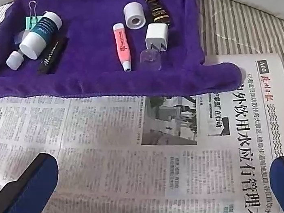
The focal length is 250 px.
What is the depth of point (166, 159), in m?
0.253
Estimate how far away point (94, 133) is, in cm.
27.8
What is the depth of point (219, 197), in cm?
22.0
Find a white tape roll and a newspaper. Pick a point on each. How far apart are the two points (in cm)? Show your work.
White tape roll: pixel (134, 14), depth ≈ 34.7 cm
Newspaper: pixel (119, 195), depth ≈ 23.1 cm
Offset across the image ≈ 21.2 cm
Depth offset = 34.7 - 23.1 = 11.6 cm
Straight-line distance = √(offset across the image² + depth offset²) = √(21.2² + 11.6²) = 24.2 cm
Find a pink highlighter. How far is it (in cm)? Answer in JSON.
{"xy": [123, 48], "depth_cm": 33.0}
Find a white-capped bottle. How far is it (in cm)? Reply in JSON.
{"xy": [40, 35], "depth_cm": 33.9}
